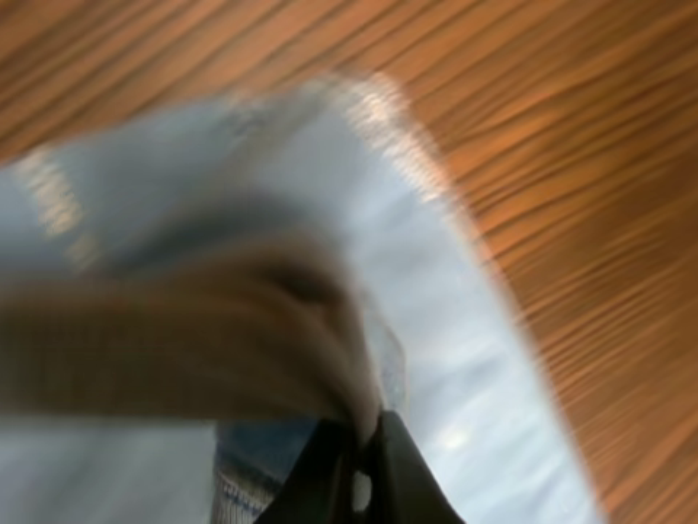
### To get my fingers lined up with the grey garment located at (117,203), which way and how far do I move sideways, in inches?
3.0 inches to the left, approximately.

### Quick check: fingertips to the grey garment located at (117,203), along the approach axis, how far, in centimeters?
Roughly 6.6 centimeters.

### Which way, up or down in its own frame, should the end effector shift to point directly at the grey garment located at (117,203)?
It's up in the gripper's frame.

